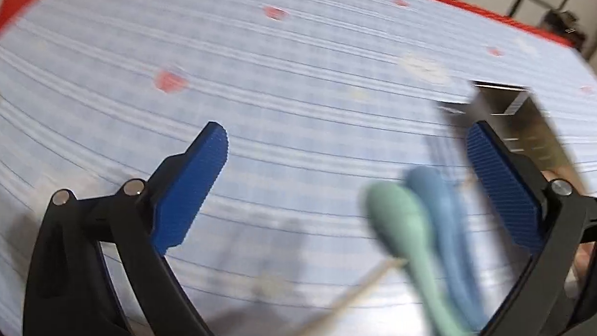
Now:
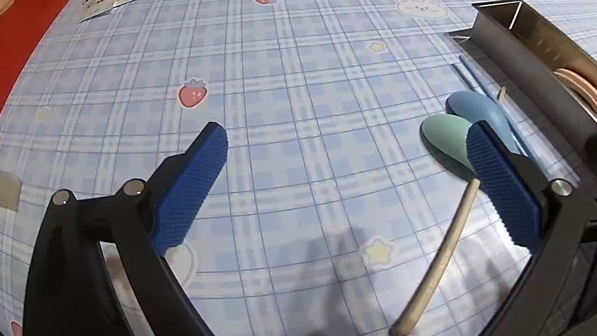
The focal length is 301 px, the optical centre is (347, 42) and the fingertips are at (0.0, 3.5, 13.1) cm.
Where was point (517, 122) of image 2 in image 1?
[470, 214]
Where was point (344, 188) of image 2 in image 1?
[265, 217]
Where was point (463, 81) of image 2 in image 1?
[431, 156]
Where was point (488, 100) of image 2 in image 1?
[446, 184]
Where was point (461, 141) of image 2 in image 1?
[398, 215]
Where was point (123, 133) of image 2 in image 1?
[98, 91]
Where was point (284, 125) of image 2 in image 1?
[237, 139]
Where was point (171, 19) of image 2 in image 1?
[181, 3]
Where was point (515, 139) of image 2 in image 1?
[456, 231]
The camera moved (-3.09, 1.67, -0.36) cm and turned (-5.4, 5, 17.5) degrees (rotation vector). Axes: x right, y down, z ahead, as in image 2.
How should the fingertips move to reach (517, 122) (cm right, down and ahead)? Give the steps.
Same point in image 1: (470, 214)
Lens distortion: too large to triangulate
Depth ≈ 22.4 cm
Right of the camera ≈ 14.7 cm
Down from the camera ≈ 6.9 cm
From the fingertips = (right, down, depth) - fingertips = (14.7, 6.9, 22.4) - (0.0, 3.5, 13.1) = (14.7, 3.4, 9.3) cm
Would closing now pinch that exact spot? no
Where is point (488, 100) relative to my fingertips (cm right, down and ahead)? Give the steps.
Same point in image 1: (446, 184)
Lens distortion: noticeable, but triangulation still works here
With the camera's turn undone = (446, 184) rotated by (5.4, -5, -17.5) degrees = (446, 118)
Disparity in x = 446 - 488 = -42 px
Pixels from centre = 446 - 347 = 99 px
Depth = (focal length * move right - pixels from centre * move ahead) / disparity = (301 * (-3.09) - 99 * (-0.36)) / (-42) = (-930.09 - (-35.64)) / (-42) = -894.45 / (-42) = 21.3 cm
Right of the camera ≈ 11.0 cm
Down from the camera ≈ 4.5 cm
From the fingertips = (right, down, depth) - fingertips = (11.0, 4.5, 21.3) - (0.0, 3.5, 13.1) = (11.0, 1.0, 8.2) cm
Would closing now pinch that exact spot? no
